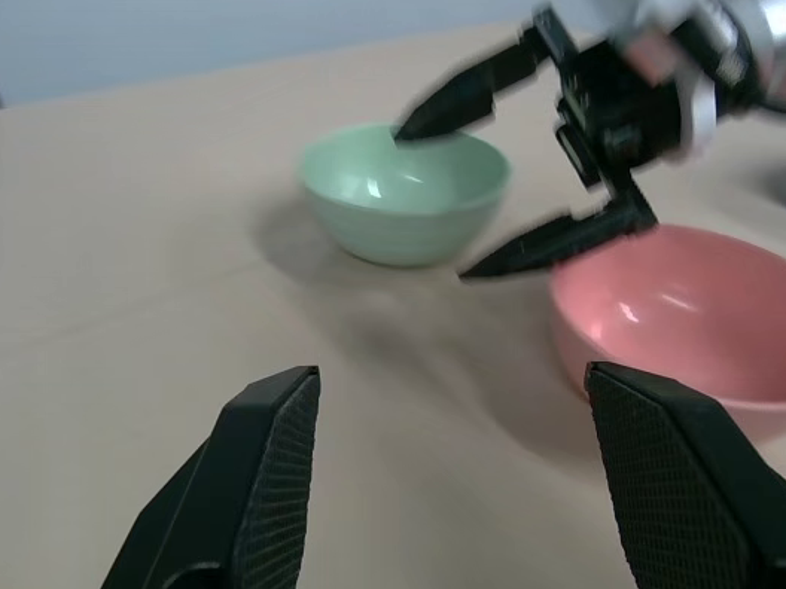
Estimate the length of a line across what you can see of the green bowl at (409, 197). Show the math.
Real span ≈ 11.3 cm
Edges: (302, 185), (497, 207)
Span in the image = √((497 - 302)² + (207 - 185)²) = 196 px
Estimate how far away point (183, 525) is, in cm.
6.1
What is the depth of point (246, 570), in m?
0.061
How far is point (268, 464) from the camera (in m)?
0.069
